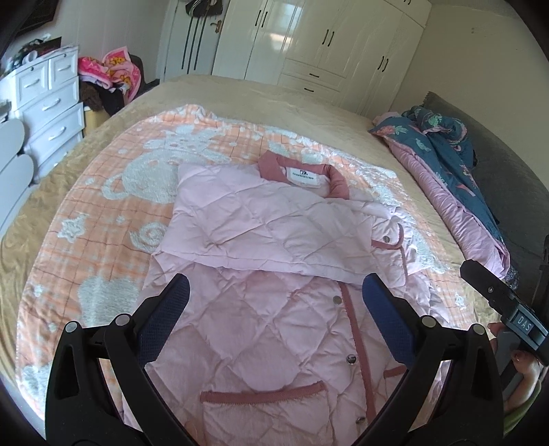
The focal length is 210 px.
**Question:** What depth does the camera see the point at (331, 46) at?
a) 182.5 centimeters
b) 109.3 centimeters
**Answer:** a

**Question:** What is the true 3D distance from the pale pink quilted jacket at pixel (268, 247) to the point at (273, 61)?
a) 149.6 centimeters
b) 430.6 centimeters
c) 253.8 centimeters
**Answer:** c

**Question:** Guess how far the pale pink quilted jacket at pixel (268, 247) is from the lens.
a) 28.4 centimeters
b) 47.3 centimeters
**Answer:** a

